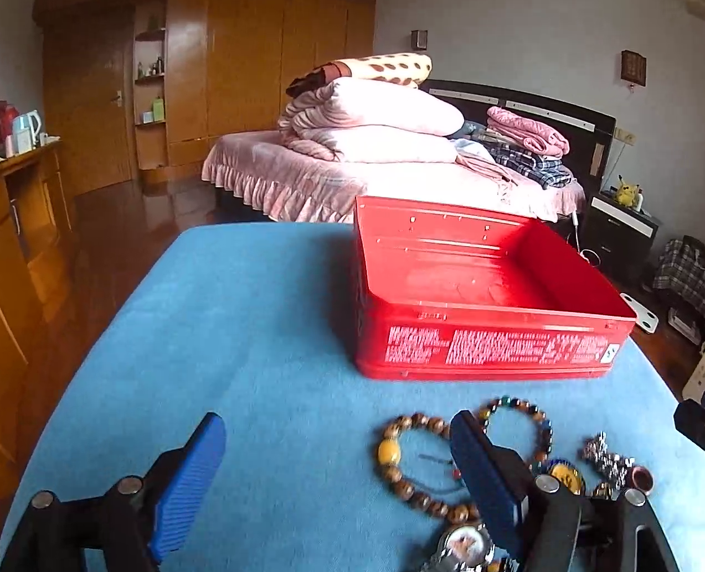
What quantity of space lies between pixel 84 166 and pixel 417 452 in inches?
158.65

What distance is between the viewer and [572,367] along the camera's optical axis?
0.795 ft

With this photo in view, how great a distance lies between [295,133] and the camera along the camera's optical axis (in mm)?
1321

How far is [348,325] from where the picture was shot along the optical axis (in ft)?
0.964

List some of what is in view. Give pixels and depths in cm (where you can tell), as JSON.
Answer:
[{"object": "steel-link wristwatch", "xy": [443, 561], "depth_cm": 11.8}, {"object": "dark multicoloured bead bracelet", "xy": [526, 423]}]

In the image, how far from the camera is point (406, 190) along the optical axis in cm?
106.4

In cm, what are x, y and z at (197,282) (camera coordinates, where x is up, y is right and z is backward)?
(0.7, -16.5, -33.7)

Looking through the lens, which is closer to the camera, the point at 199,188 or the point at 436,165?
the point at 436,165

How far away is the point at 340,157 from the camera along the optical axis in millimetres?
1132

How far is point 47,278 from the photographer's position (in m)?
0.999

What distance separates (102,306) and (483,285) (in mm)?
1451

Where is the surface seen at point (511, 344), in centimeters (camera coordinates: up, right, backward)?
(-4.0, 11.6, -22.5)

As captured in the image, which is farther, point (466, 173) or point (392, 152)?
point (466, 173)

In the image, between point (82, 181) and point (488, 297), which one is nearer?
point (488, 297)

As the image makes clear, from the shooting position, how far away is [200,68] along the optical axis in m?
2.514

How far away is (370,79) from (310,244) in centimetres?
96.4

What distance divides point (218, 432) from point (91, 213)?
10.180ft

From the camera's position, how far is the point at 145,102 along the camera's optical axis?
2.540 m
